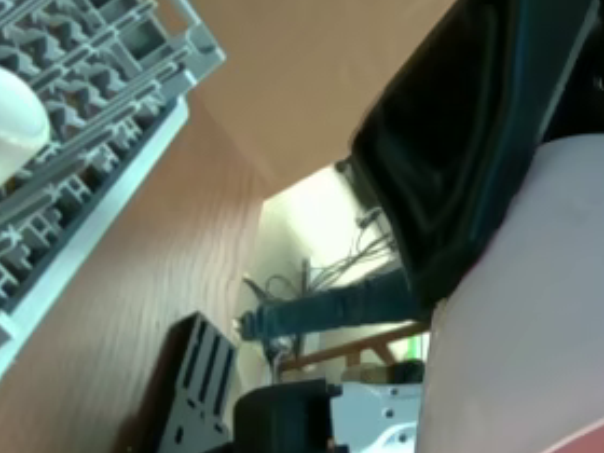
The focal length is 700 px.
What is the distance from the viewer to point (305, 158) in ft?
3.156

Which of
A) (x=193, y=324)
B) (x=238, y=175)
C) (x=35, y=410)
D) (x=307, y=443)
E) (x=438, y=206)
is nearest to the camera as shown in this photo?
(x=438, y=206)

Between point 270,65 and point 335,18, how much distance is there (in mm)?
102

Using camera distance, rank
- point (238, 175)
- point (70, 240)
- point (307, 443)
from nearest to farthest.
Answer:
point (307, 443)
point (70, 240)
point (238, 175)

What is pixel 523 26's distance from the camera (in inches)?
4.95

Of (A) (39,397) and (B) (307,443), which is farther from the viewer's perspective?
(A) (39,397)

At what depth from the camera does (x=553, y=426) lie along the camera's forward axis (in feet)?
0.188

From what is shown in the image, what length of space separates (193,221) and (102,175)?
0.150m

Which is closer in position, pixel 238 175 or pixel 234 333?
pixel 234 333

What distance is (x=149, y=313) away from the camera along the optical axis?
63.7cm

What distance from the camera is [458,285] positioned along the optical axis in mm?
95

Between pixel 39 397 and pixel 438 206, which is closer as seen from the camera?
pixel 438 206

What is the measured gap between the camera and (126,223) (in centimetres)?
67.4

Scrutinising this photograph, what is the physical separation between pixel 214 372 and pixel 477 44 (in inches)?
21.73

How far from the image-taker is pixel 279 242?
309.8 cm

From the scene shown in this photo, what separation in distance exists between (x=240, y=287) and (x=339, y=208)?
2.851m

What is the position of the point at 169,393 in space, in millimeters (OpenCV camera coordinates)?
(-106, 138, 587)

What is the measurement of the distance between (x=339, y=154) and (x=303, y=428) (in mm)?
562

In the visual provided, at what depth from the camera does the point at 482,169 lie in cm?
11.5

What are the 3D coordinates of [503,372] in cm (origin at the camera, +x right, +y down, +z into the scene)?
(2.1, 1.5, 6.8)

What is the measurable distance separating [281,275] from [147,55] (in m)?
2.268

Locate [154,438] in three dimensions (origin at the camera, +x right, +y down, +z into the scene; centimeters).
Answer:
(-11.0, 16.3, 54.4)

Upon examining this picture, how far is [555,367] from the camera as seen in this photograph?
6.3 centimetres
